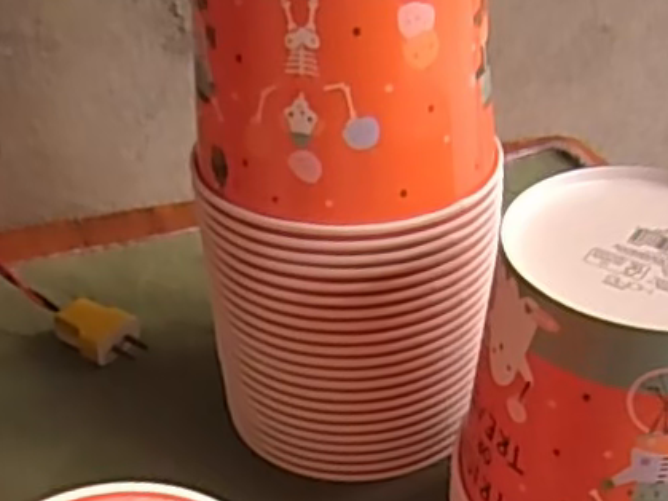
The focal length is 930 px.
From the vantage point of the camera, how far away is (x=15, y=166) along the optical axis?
0.780m

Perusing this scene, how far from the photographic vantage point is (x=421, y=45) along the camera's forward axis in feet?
1.376

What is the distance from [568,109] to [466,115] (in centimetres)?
49.3

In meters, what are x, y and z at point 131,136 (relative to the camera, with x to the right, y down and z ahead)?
(-0.157, -0.088, 0.791)

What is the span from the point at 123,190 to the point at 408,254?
40.7 centimetres

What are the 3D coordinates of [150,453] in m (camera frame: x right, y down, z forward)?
(-0.107, 0.121, 0.562)

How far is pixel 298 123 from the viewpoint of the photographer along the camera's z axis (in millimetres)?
431

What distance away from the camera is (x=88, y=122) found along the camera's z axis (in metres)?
0.778

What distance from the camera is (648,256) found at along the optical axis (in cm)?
38.7

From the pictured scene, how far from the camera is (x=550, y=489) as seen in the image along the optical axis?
15.01 inches

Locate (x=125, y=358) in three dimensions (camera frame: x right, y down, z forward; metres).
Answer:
(-0.134, 0.072, 0.631)

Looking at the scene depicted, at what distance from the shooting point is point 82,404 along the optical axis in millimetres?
600

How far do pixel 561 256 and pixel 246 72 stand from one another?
0.162 m

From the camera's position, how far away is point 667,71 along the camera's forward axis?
941mm

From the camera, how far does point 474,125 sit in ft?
1.515
